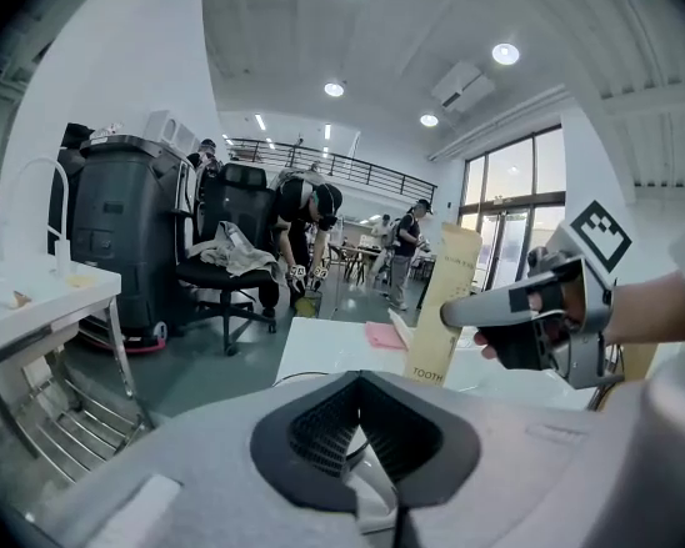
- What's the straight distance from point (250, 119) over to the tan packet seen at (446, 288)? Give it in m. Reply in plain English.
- As the crow flies, point (250, 119) to the tan packet seen at (446, 288) is 7.64 m.
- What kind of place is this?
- It is a large indoor room with white walls, a high ceiling, tall windows and a railed upper level.
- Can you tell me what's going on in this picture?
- A hand-held gripper device holds a tan paper packet over a white table, while people stand and bend over in a bright, high-ceilinged room with a black office chair and a large dark machine.
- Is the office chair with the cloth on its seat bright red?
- No, it's black.
